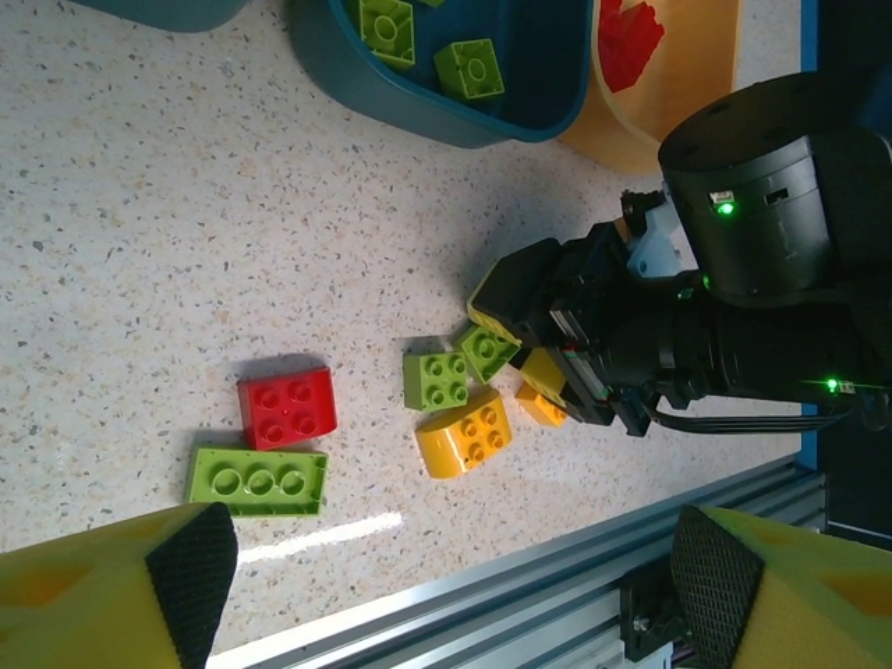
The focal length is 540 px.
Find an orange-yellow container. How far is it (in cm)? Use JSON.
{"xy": [620, 128], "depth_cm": 33.7}
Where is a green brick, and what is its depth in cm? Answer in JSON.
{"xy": [255, 481], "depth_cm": 25.9}
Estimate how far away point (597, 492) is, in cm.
42.0
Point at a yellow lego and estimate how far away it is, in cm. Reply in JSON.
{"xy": [466, 435], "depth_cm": 31.7}
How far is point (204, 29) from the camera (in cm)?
24.4
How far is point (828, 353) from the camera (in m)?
0.193
